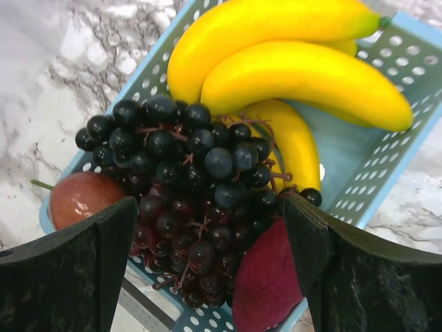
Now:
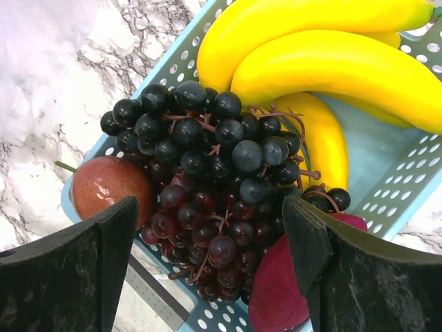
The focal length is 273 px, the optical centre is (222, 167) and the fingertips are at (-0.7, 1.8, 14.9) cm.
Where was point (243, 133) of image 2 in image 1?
[214, 141]
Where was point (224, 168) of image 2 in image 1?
[199, 176]
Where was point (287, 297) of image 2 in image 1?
[266, 295]
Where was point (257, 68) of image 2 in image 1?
[224, 79]
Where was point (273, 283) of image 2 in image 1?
[251, 283]
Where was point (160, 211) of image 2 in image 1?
[139, 222]
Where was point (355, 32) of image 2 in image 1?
[312, 42]
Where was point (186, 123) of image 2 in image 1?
[158, 135]
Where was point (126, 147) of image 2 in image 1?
[101, 162]
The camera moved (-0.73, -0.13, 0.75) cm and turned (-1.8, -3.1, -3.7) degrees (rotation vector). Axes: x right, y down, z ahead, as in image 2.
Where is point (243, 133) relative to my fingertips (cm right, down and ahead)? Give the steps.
Match in image 1: (214, 141)
Lens distortion: small
Without the rotation = (214, 141) rotated by (1.8, 3.1, 3.7) degrees = (231, 132)
Shift in x = 231 - 243 = -12 px
Pixels from centre = 231 - 222 = 9 px
Depth = (focal length · move right - pixels from centre · move ahead) / shift = (273 · (-0.73) - 9 · 0.75) / (-12) = (-199.29 - 6.75) / (-12) = -206.04 / (-12) = 17.2 cm
Right of the camera = (x - centre x) · depth / focal length = (243 - 222) · 17.2 / 273 = 1.3 cm
Down from the camera = (y - centre y) · depth / focal length = (133 - 167) · 17.2 / 273 = -2.1 cm
From the fingertips = (right, down, depth) - fingertips = (1.3, -2.1, 17.2) - (-0.7, 1.8, 14.9) = (2.0, -3.9, 2.3) cm
Is that point where the fingertips would close? no
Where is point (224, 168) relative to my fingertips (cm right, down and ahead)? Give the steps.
Match in image 1: (199, 176)
Lens distortion: small, but the parallax is too slight for a reliable depth
Depth by eye ≈ 17.5 cm
Right of the camera = (x - centre x) · depth / focal length = (224 - 222) · 17.5 / 273 = 0.1 cm
Down from the camera = (y - centre y) · depth / focal length = (168 - 167) · 17.5 / 273 = 0.1 cm
From the fingertips = (right, down, depth) - fingertips = (0.1, 0.1, 17.5) - (-0.7, 1.8, 14.9) = (0.8, -1.7, 2.6) cm
Is that point where the fingertips would close? no
